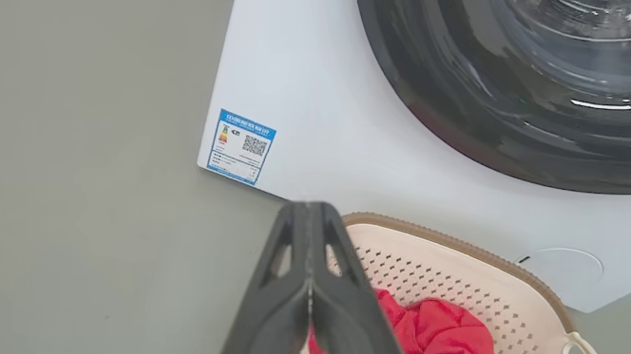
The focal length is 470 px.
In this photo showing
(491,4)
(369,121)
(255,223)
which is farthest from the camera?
(255,223)

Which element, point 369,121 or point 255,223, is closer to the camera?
point 369,121

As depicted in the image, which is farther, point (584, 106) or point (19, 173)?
point (19, 173)

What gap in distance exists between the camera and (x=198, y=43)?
2.666 ft

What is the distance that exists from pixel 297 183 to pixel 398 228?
146mm

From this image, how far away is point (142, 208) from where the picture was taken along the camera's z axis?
1.942 ft

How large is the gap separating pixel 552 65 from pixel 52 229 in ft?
1.841

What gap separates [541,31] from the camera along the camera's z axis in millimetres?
412

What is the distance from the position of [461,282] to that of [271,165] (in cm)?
26.7

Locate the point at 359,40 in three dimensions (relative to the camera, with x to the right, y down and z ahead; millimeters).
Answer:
(41, -129, 431)

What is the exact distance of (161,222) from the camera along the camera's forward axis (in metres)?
0.588

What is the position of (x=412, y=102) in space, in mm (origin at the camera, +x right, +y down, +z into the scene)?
(93, -71, 444)

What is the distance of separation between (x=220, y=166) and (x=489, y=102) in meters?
0.338

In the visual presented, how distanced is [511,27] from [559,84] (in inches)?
2.98

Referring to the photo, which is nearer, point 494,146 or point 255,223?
point 494,146

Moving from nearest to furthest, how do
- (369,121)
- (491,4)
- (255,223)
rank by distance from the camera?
(491,4) < (369,121) < (255,223)

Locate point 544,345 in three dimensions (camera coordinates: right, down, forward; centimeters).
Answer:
(24.9, 18.5, 51.8)

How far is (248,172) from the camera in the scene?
1.981 feet

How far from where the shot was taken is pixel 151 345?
1.642ft

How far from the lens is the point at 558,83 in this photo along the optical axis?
430 mm

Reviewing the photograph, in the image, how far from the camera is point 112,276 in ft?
1.738

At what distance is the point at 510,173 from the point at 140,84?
54.7cm

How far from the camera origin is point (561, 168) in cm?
46.7
